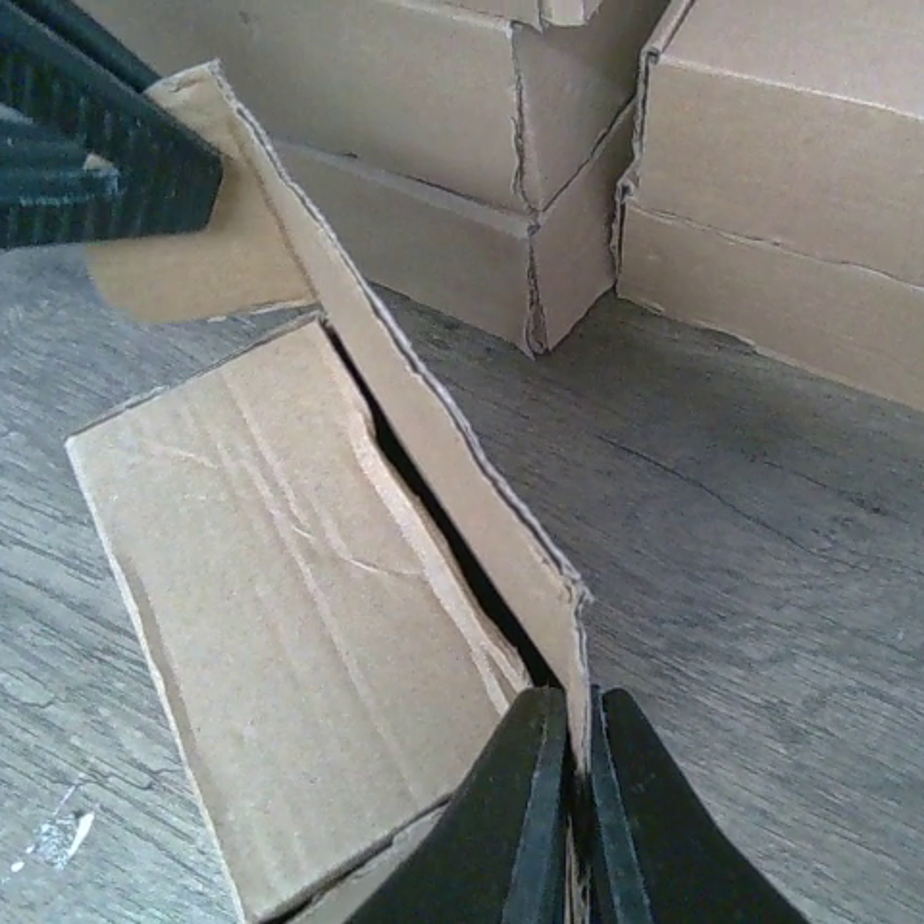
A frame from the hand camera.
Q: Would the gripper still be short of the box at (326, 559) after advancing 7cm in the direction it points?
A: no
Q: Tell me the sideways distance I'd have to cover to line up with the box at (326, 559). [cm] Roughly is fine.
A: left: 5cm
